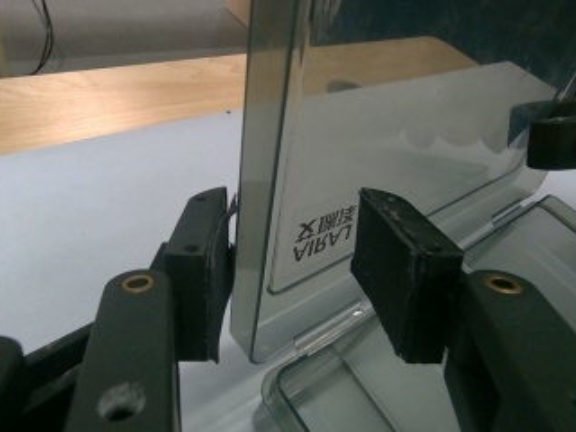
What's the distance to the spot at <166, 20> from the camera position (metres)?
approximately 1.767 metres
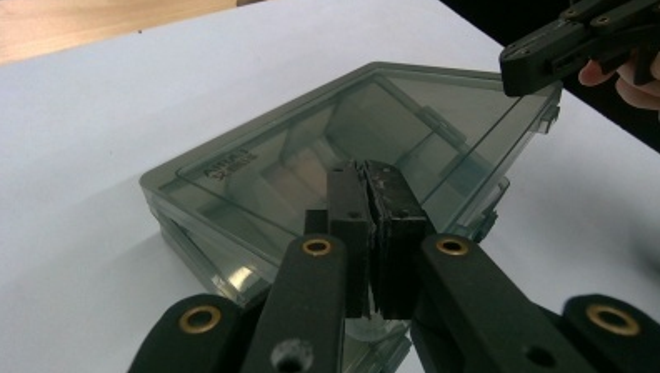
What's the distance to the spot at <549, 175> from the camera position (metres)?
approximately 0.348 metres
